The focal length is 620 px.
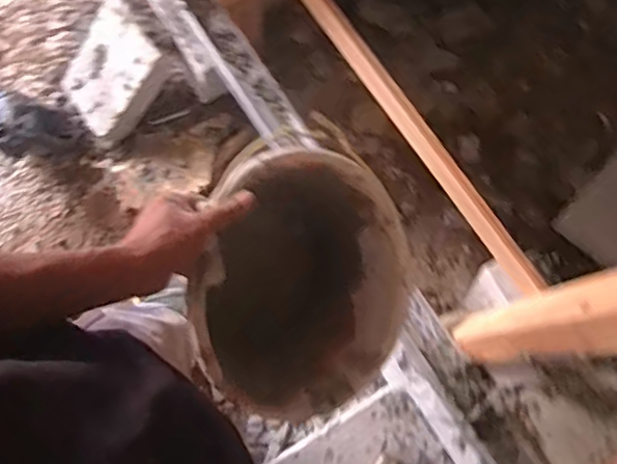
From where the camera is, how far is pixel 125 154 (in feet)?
4.768

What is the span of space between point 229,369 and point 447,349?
0.379 metres

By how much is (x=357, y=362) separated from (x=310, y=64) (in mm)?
970

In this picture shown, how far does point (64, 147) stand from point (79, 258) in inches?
40.27

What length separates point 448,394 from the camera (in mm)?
1056

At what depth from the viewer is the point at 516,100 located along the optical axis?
60.60 inches

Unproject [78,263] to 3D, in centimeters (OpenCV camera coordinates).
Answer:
(-19.1, 2.5, 50.8)

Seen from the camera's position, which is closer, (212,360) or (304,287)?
(212,360)

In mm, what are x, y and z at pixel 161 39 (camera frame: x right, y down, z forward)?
(-320, -417, 1313)

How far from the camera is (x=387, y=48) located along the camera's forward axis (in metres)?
1.495

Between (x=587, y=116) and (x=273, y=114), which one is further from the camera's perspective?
(x=587, y=116)

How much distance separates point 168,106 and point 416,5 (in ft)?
2.173

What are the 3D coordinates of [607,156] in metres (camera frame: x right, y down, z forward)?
(0.691, -0.178, 1.468)

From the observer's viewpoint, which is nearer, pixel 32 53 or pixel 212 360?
pixel 212 360

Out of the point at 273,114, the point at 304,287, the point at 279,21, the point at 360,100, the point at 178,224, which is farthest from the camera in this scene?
the point at 360,100

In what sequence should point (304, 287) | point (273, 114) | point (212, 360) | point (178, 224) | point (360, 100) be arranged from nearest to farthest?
point (178, 224)
point (212, 360)
point (304, 287)
point (273, 114)
point (360, 100)

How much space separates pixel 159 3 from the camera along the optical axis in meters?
1.307

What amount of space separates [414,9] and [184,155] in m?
0.675

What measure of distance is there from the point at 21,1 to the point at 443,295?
4.150 feet

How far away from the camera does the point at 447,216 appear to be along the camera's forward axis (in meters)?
1.465

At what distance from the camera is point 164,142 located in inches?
57.11

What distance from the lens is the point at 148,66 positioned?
51.97 inches

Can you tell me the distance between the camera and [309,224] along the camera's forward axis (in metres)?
0.952
